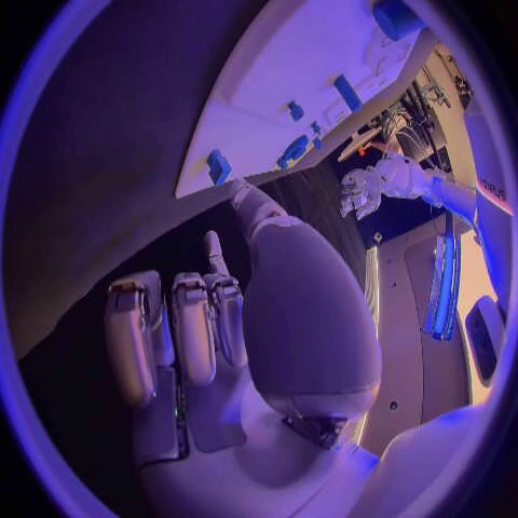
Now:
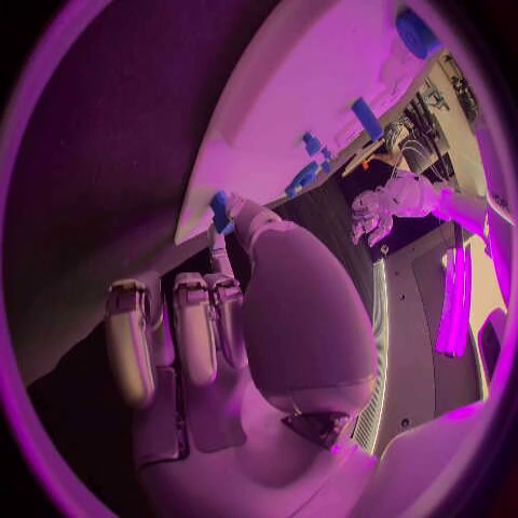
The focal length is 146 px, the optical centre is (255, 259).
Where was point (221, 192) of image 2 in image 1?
[221, 150]
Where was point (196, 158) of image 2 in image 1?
[201, 116]
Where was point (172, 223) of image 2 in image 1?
[174, 178]
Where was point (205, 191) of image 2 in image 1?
[206, 149]
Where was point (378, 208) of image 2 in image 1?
[366, 185]
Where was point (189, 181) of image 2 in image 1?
[193, 136]
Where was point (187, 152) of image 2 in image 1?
[194, 111]
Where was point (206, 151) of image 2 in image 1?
[209, 111]
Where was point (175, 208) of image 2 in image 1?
[178, 162]
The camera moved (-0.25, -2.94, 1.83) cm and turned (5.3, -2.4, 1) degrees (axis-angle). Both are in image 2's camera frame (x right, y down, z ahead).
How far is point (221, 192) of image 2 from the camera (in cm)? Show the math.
In image 1: (221, 150)
Lens distortion: too large to triangulate
Depth ≈ 13.1 cm
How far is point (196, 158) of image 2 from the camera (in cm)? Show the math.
In image 1: (201, 116)
Lens distortion: too large to triangulate
Depth ≈ 8.3 cm
